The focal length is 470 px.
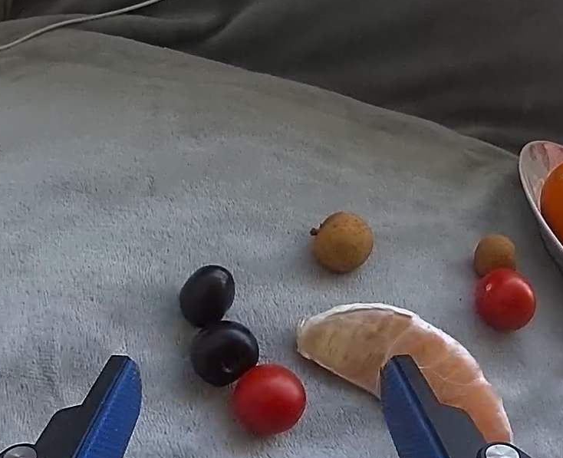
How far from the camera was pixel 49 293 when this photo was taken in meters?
0.16

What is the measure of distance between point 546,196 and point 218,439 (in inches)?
9.52

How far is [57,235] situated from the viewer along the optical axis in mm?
184

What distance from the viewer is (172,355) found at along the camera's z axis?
165 millimetres

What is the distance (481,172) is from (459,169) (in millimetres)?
22

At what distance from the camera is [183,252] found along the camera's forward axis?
19.9 cm

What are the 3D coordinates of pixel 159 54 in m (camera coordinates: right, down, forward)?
(-0.081, -0.118, 0.298)

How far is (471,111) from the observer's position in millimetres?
374

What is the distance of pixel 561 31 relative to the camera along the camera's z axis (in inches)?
12.36

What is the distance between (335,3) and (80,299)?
0.27 m

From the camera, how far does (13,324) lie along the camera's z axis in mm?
150

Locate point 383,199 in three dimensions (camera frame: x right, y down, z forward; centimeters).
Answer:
(5.7, -1.7, 26.3)

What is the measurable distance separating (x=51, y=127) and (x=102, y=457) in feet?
0.64

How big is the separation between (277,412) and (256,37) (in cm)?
28.1

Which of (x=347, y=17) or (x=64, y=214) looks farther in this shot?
(x=347, y=17)

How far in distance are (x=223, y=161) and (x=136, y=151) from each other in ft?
0.15

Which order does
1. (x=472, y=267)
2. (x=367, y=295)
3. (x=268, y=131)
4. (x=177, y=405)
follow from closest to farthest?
1. (x=177, y=405)
2. (x=367, y=295)
3. (x=472, y=267)
4. (x=268, y=131)

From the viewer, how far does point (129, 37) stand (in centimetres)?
31.2

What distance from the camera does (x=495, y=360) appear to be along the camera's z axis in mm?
207

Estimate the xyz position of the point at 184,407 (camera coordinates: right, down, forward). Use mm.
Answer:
(-33, 61, 152)

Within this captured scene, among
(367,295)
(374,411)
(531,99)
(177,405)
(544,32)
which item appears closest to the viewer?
(177,405)

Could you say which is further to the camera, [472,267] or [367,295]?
[472,267]

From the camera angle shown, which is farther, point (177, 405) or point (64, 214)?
point (64, 214)
